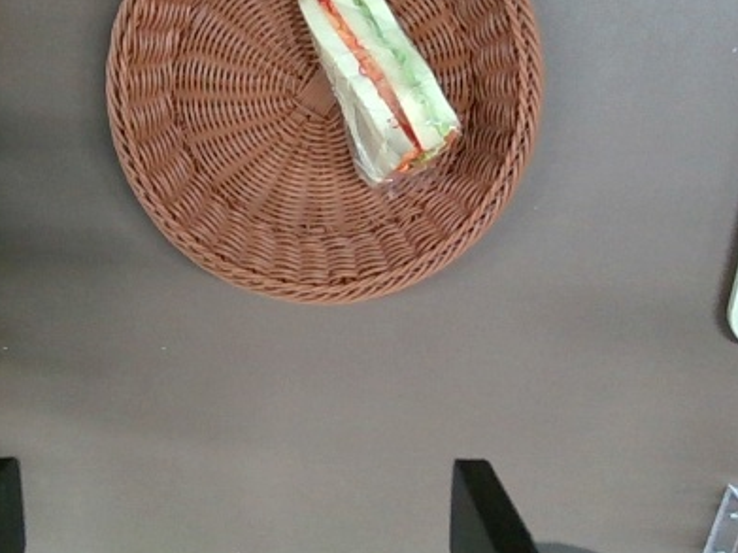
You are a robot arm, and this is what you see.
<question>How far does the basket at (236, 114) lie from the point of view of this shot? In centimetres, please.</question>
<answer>Approx. 52.5 centimetres.</answer>
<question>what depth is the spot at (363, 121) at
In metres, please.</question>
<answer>Approx. 0.460 metres.</answer>
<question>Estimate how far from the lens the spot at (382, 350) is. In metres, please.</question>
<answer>Approx. 0.612 metres.</answer>
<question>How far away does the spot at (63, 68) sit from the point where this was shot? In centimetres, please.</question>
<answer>Approx. 51.9 centimetres.</answer>
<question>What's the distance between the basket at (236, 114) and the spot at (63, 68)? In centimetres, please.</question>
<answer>Approx. 13.6 centimetres.</answer>
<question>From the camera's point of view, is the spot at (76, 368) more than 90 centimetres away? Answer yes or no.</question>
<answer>No.</answer>
